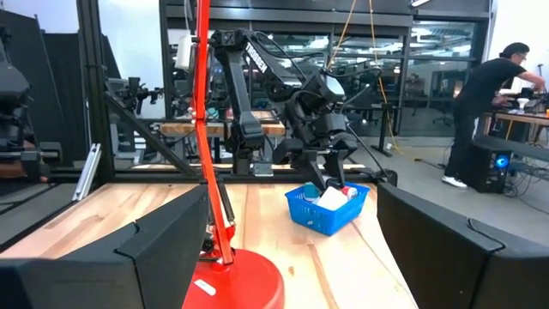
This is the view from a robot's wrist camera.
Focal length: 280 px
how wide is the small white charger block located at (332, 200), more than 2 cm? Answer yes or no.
yes

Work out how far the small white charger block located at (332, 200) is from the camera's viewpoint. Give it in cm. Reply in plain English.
Roughly 50.8 cm.

